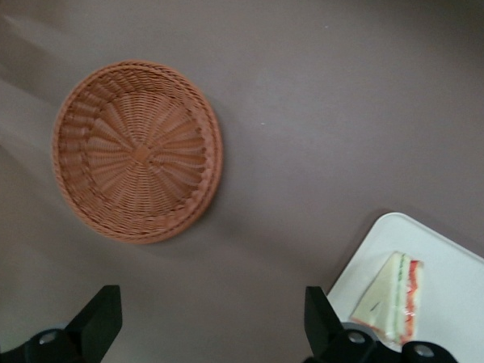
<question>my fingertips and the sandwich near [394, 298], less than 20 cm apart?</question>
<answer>no</answer>
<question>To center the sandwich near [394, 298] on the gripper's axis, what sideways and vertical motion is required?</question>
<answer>Shift 24.0 cm right and 15.2 cm down.</answer>
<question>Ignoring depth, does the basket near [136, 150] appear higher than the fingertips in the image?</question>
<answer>Yes.</answer>
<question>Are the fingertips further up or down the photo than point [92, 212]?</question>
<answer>The fingertips are further down in the photo.</answer>
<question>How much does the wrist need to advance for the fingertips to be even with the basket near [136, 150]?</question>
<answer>39.8 cm ahead.</answer>
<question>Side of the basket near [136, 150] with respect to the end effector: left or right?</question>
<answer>Pretty sure it's left.</answer>
